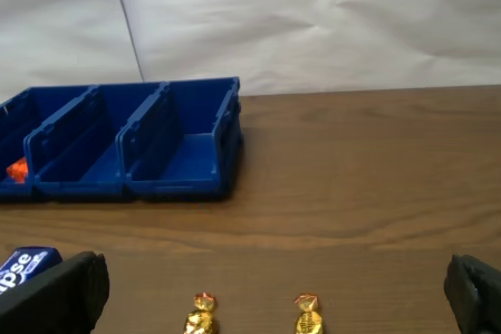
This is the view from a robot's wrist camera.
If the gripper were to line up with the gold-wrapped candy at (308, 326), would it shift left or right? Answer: Right
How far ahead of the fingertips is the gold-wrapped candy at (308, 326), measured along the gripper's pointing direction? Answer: About 8.6 cm
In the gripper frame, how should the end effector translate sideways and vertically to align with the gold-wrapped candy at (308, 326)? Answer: Right by 1.7 cm; down by 15.3 cm
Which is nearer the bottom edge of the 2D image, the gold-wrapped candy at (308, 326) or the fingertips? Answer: The gold-wrapped candy at (308, 326)
